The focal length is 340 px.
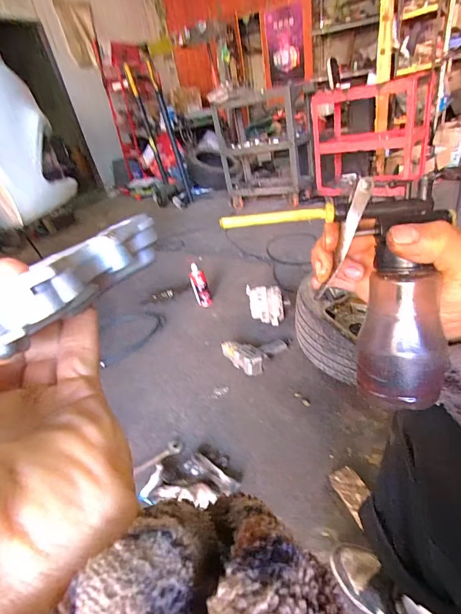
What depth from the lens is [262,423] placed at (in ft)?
3.182

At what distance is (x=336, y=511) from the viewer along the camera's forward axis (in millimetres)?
750

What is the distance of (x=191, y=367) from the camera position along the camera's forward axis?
1.294 metres

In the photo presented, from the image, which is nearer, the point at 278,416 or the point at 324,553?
the point at 324,553

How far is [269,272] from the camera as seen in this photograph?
2.120m

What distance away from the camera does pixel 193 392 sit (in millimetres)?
1152

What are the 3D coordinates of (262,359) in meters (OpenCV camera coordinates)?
(0.109, 0.189, 1.139)

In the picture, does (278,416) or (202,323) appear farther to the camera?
(202,323)

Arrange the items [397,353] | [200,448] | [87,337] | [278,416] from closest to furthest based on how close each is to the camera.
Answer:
[87,337] → [397,353] → [200,448] → [278,416]

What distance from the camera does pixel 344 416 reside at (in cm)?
98.9

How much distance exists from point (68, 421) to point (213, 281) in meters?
1.870

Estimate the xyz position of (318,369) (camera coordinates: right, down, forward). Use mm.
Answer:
(310, 227, 1156)

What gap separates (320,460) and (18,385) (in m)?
0.881

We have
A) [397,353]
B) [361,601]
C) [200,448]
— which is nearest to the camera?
[397,353]

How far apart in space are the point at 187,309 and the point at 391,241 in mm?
1600

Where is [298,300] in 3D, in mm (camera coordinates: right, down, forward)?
(242, -10, 1196)

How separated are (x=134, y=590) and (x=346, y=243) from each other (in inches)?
8.85

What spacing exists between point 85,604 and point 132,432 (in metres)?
1.049

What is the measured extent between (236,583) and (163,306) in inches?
71.61

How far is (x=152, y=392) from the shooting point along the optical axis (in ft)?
3.883

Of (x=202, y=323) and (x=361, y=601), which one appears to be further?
(x=202, y=323)

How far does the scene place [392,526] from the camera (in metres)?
0.480

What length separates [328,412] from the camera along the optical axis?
3.310 feet
